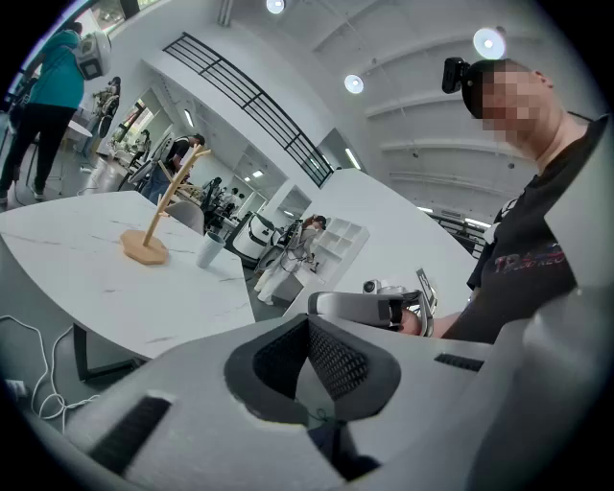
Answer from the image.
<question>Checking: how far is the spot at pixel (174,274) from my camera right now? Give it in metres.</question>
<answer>0.323</answer>
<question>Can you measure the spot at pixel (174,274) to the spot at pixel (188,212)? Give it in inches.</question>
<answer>39.7</answer>
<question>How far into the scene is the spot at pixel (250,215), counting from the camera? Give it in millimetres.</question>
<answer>3004</answer>
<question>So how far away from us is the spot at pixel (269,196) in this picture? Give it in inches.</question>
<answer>179.7</answer>
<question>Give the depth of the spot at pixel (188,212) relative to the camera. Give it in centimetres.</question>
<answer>102.2</answer>
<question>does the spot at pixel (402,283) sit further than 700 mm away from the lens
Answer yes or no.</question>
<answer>Yes</answer>
